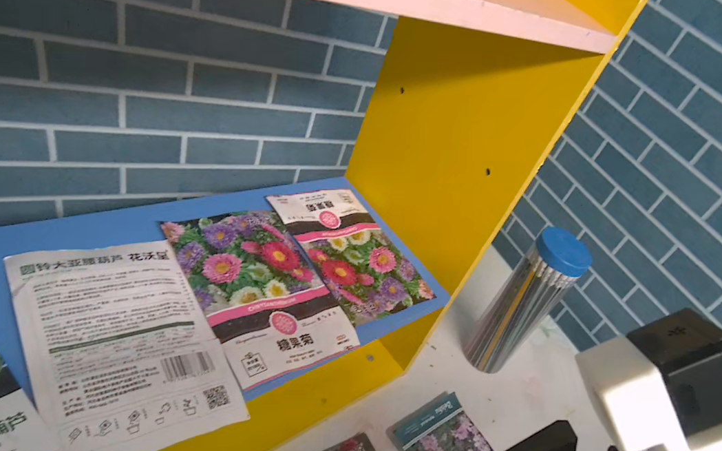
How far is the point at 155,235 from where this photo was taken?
1.335ft

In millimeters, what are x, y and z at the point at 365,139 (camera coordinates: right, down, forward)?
(7, -87, 553)

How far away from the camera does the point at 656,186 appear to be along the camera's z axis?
67.3 centimetres

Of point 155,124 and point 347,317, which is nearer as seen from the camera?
point 347,317

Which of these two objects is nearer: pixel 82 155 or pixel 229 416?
pixel 229 416

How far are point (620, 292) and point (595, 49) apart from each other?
20.29 inches

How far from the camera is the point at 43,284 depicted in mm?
338

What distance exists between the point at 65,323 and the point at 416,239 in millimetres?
325

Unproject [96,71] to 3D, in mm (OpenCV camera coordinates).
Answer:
(-238, -126, 469)

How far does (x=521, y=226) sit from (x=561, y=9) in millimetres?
605

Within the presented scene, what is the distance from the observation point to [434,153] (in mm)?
480

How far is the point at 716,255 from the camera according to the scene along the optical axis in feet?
2.00

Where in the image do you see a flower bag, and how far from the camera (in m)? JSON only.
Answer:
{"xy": [256, 288], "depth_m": 0.398}

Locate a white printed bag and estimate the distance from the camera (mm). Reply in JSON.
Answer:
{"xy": [120, 339], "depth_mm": 326}

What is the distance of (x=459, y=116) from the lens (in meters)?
0.45

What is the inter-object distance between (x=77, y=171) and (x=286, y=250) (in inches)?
9.68

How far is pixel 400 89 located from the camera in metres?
0.50

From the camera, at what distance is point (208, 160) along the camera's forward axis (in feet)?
1.97

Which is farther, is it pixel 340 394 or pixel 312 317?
pixel 340 394
